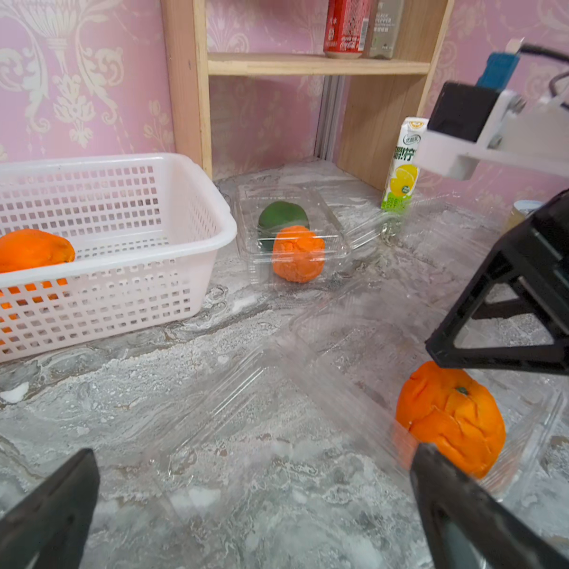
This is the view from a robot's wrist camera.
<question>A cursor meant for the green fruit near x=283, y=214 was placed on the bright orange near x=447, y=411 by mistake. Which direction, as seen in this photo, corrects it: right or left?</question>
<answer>Left.</answer>
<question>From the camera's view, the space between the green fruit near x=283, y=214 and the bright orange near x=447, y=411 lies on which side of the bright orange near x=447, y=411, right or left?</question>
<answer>Left.</answer>
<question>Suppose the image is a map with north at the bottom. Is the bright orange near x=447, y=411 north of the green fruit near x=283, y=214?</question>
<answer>Yes.</answer>
